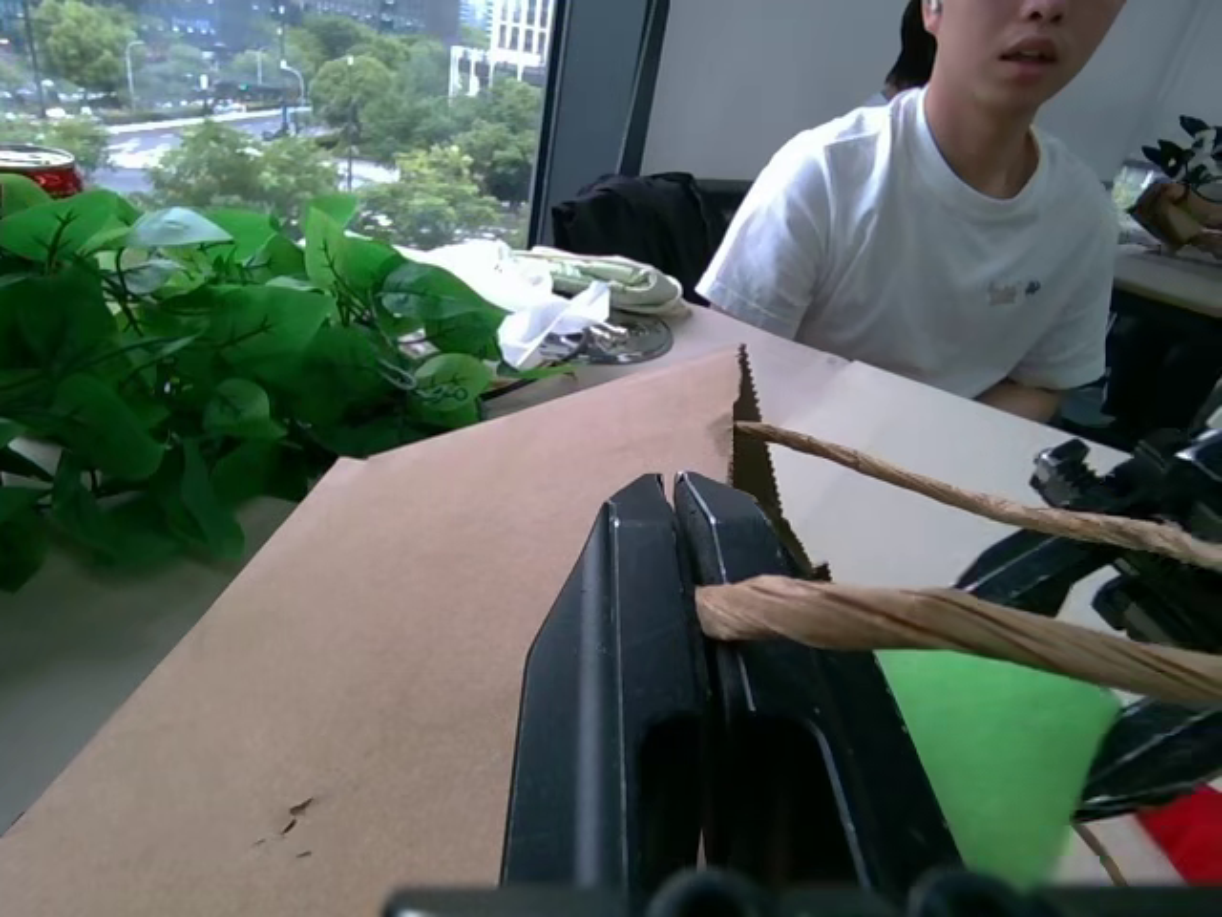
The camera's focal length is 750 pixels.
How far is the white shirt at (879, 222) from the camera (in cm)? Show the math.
Physical size ~ 43.2 cm
Opposite edges: (756, 180), (1108, 301)
Size in pixels = sqrt((1108 - 756)**2 + (301 - 180)**2) = 372 px
Depth = focal length * physical size / size in pixels = 750 * 43.2 / 372 = 87.1 cm
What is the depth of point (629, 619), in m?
0.063
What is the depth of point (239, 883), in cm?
11.8
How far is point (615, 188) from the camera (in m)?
0.910
